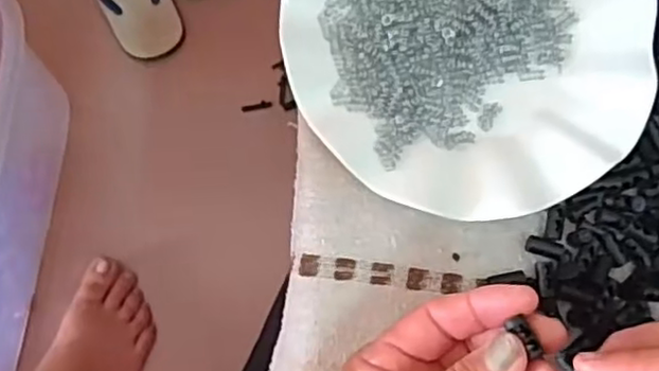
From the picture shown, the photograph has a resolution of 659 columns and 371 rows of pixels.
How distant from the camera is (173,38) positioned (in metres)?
0.868

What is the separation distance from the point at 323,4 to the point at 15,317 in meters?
0.605

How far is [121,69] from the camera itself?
85.0 cm

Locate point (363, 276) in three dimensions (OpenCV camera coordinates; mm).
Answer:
(18, 45, 344)

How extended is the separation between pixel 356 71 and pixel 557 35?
0.109 metres

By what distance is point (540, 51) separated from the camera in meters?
0.362

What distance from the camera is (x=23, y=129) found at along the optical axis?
797mm

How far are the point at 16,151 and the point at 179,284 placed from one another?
24.2cm

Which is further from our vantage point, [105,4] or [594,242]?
[105,4]

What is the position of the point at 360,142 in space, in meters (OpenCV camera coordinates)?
(0.016, -0.020, 0.337)

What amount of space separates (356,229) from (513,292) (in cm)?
9.2

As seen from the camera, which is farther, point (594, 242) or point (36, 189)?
point (36, 189)

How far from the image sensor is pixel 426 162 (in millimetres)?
340

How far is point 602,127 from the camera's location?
34.5 cm

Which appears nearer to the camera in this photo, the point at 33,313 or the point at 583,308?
the point at 583,308

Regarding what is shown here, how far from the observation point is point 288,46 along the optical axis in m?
0.339

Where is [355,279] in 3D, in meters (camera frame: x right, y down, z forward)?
(0.014, 0.047, 0.344)

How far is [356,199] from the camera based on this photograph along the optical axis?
13.84 inches

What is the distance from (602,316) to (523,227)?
0.060 m

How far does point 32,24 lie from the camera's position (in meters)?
0.859

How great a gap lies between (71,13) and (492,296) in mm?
722
